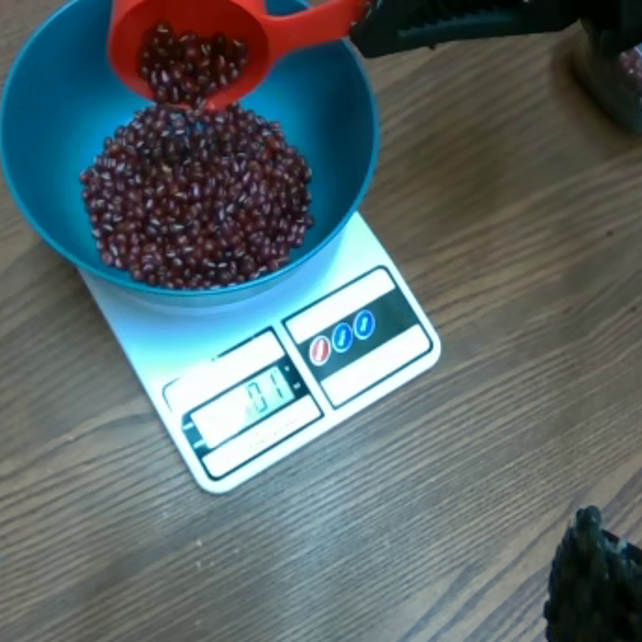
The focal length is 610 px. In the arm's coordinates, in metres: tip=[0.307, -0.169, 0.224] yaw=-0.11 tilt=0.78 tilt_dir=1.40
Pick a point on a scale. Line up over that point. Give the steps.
Scale: at (264, 366)
Going straight down, the gripper lands at: (244, 541)
Gap right in the image: about 0.007 m
Gap up in the image: about 0.088 m
Image right, in the arm's axes = (cos(yaw), sin(yaw)) = (cos(-0.11), sin(-0.11)) = (0.994, -0.110)
Image up, in the arm's axes = (-sin(yaw), cos(yaw)) = (0.110, 0.994)
Move = gap right * image right + gap up * image up = 0.007 * (0.994, -0.110) + 0.088 * (0.110, 0.994) = (0.017, 0.087) m
Target = tip + move = (0.307, -0.169) + (0.017, 0.087) = (0.324, -0.082) m
Length of the move = sqrt(0.017^2 + 0.087^2) = 0.089 m
Lined up already (within 0.02 m)? 0.089 >= 0.02, so no
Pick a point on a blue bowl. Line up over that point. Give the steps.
Blue bowl: at (69, 103)
Going straight down, the gripper lands at: (244, 541)
Gap right in the image: about -0.095 m
Gap up in the image: about 0.208 m
Image right, in the arm's axes = (cos(yaw), sin(yaw)) = (cos(-0.11), sin(-0.11)) = (0.994, -0.110)
Image up, in the arm's axes = (-sin(yaw), cos(yaw)) = (0.110, 0.994)
Move = gap right * image right + gap up * image up = -0.095 * (0.994, -0.110) + 0.208 * (0.110, 0.994) = (-0.072, 0.217) m
Target = tip + move = (0.307, -0.169) + (-0.072, 0.217) = (0.235, 0.048) m
Length of the move = sqrt((-0.072)^2 + 0.217^2) = 0.229 m
Lined up already (within 0.02 m)? 0.229 >= 0.02, so no
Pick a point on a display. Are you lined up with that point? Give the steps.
Display: at (251, 402)
Going straight down, the gripper lands at: (244, 541)
Gap right in the image: about 0.001 m
Gap up in the image: about 0.070 m
Image right, in the arm's axes = (cos(yaw), sin(yaw)) = (cos(-0.11), sin(-0.11)) = (0.994, -0.110)
Image up, in the arm's axes = (-sin(yaw), cos(yaw)) = (0.110, 0.994)
Move = gap right * image right + gap up * image up = 0.001 * (0.994, -0.110) + 0.070 * (0.110, 0.994) = (0.009, 0.069) m
Target = tip + move = (0.307, -0.169) + (0.009, 0.069) = (0.316, -0.100) m
Length of the move = sqrt(0.009^2 + 0.069^2) = 0.070 m
Lined up (within 0.02 m)? 0.070 >= 0.02, so no
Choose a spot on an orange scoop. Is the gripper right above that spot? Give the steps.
Orange scoop: at (277, 36)
Going straight down, the gripper lands at: (244, 541)
Gap right in the image: about 0.005 m
Gap up in the image: about 0.184 m
Image right, in the arm's axes = (cos(yaw), sin(yaw)) = (cos(-0.11), sin(-0.11)) = (0.994, -0.110)
Image up, in the arm's axes = (-sin(yaw), cos(yaw)) = (0.110, 0.994)
Move = gap right * image right + gap up * image up = 0.005 * (0.994, -0.110) + 0.184 * (0.110, 0.994) = (0.025, 0.182) m
Target = tip + move = (0.307, -0.169) + (0.025, 0.182) = (0.332, 0.013) m
Length of the move = sqrt(0.025^2 + 0.182^2) = 0.184 m
Lined up (within 0.02 m)? 0.184 >= 0.02, so no
